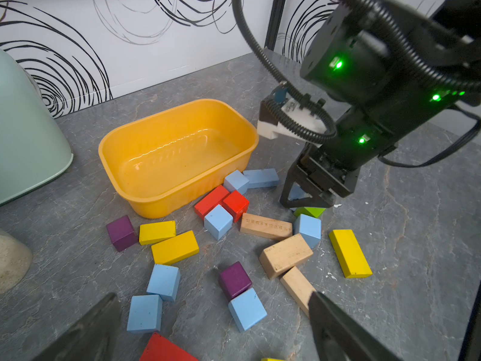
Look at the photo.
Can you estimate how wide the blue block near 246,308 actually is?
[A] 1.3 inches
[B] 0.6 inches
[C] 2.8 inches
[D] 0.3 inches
A
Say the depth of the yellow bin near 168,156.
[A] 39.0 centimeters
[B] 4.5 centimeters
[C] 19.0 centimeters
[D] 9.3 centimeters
A
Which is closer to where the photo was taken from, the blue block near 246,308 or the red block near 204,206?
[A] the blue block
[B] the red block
A
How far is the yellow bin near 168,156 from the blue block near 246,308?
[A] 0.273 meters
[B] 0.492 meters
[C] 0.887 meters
A
